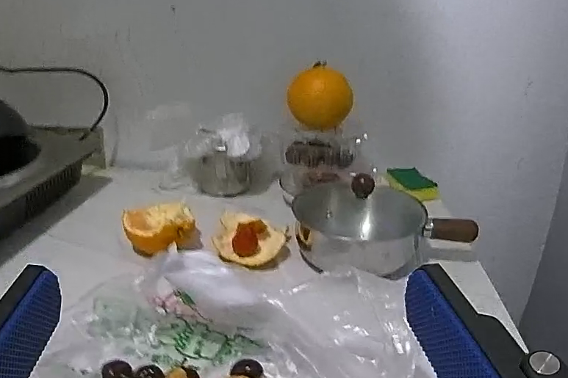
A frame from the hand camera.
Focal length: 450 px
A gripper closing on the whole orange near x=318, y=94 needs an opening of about 9.1 centimetres.
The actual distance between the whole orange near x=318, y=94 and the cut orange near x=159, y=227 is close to 27.8 centimetres.
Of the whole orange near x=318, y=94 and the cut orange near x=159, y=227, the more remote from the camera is the whole orange.
